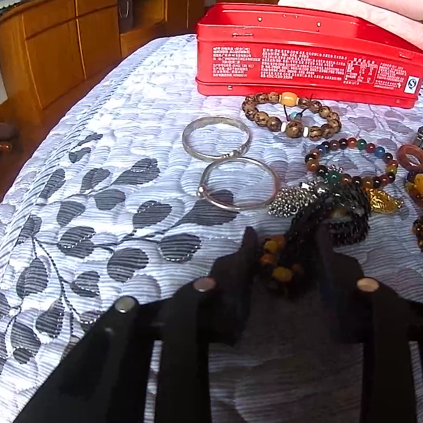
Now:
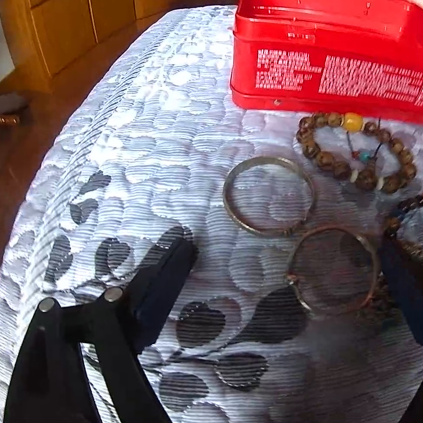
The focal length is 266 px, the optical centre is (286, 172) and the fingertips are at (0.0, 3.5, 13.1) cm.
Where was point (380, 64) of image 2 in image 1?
[306, 51]
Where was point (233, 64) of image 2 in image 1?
[197, 60]
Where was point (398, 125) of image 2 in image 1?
[332, 103]
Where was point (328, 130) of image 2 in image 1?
[269, 105]
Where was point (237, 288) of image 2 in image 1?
[184, 192]
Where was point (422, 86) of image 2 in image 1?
[346, 66]
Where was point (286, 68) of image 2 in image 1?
[234, 59]
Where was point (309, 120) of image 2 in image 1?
[252, 96]
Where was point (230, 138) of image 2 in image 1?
[193, 111]
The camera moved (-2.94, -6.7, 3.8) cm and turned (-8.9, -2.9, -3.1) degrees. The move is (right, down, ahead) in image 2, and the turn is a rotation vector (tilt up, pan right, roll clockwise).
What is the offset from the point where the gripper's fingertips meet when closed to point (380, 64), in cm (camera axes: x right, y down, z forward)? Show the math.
Match in image 1: (306, 51)
Lens distortion: significant, but it mostly cancels in the depth
With the camera's turn undone = (306, 51) rotated by (8.9, 2.9, 3.1) degrees = (330, -2)
Parallax in y = -2 − 64 = -66 px
Pixels from centre = -2 − 172 = -174 px
Depth = (focal length × move down − pixels from centre × move ahead) ÷ parallax = (266 × (-6.7) − (-174) × 3.8) ÷ (-66) = (-1782.2 − (-661.2)) ÷ (-66) = -1121 ÷ (-66) = 17.0 cm
Right of the camera ≈ 6.7 cm
Down from the camera ≈ -7.7 cm
From the fingertips = (right, down, depth) − fingertips = (6.7, -7.7, 17.0) − (0.0, 3.5, 13.1) = (6.7, -11.2, 3.9) cm
Is that point where the fingertips would close? no
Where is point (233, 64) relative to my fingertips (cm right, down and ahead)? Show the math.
Match in image 1: (197, 60)
Lens distortion: too large to triangulate
Depth by eye ≈ 16.6 cm
Right of the camera ≈ -3.6 cm
Down from the camera ≈ -7.3 cm
From the fingertips = (right, down, depth) − fingertips = (-3.6, -7.3, 16.6) − (0.0, 3.5, 13.1) = (-3.6, -10.8, 3.5) cm
Is that point where the fingertips would close? no
